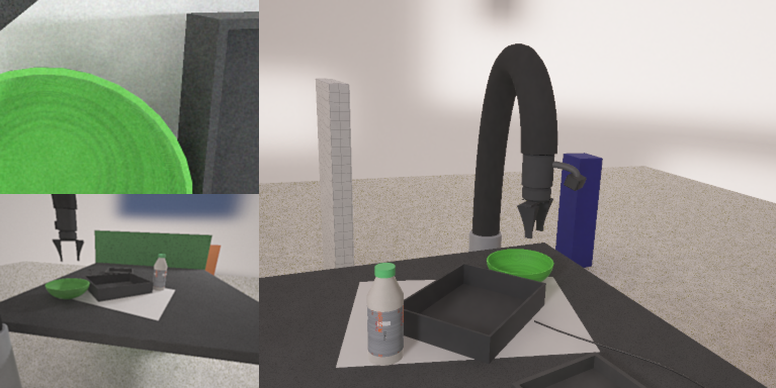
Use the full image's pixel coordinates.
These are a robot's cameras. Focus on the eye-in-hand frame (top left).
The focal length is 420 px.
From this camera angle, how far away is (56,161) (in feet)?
0.794

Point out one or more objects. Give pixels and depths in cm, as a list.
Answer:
- bowl (55, 187): 24.6 cm

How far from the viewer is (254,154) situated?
0.263 m

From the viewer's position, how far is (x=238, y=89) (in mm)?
250

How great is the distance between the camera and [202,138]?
0.213 meters

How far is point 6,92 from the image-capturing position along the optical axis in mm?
210

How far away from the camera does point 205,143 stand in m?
0.208
